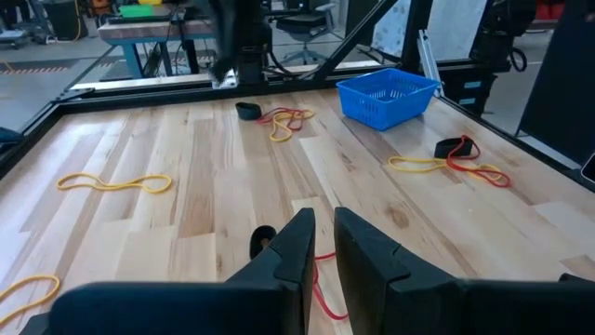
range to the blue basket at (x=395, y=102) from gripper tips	0.41 m
